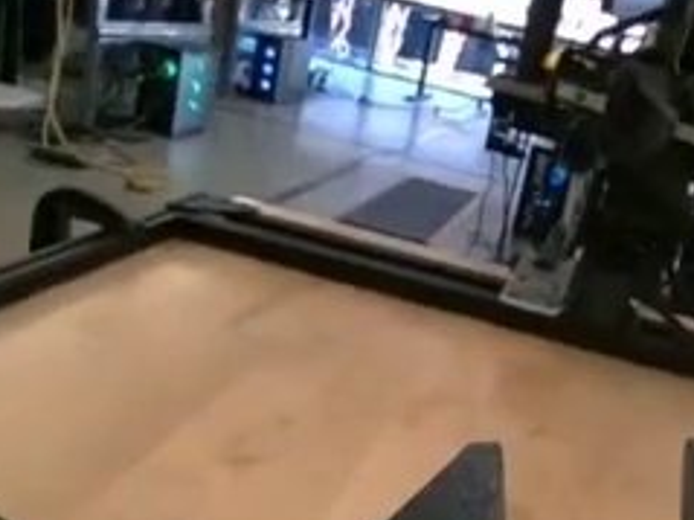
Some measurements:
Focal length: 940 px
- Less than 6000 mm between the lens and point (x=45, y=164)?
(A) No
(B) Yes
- B
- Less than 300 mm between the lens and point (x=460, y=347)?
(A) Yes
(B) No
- B
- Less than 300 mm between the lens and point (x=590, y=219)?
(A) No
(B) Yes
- A
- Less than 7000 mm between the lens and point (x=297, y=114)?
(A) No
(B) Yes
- B
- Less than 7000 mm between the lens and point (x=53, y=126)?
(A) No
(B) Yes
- B
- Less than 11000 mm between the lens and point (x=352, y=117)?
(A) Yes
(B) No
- A
